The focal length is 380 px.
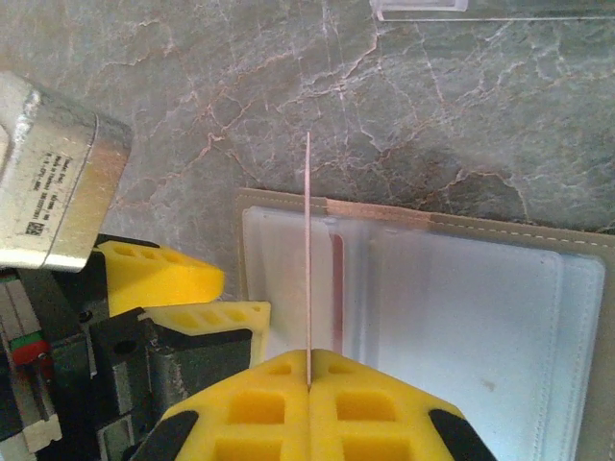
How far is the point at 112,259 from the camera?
0.155m

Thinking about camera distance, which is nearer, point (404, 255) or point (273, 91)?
point (404, 255)

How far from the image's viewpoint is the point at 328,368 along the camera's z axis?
8.1 centimetres

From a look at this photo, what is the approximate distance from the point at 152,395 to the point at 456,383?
0.101 meters

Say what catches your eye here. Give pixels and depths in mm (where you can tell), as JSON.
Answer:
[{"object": "open card holder", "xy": [519, 230], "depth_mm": 113}, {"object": "credit card", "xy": [307, 250]}, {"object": "clear rack", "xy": [452, 8]}]

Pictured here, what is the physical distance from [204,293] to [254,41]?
4.92 inches

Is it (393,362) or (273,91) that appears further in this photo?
(273,91)

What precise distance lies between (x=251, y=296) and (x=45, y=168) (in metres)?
0.124

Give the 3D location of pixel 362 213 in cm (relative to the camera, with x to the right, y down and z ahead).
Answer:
(2.0, -0.5, 14.8)

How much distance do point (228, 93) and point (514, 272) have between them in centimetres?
15.4

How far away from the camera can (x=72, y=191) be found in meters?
0.093

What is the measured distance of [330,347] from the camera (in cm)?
16.3

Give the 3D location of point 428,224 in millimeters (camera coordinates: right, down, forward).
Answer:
(41, -1, 131)

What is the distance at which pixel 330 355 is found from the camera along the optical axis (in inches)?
3.39

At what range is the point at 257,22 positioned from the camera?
17.3 cm

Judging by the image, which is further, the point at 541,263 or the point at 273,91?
the point at 273,91

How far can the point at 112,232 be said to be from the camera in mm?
299

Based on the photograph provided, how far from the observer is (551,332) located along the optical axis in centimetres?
11.0
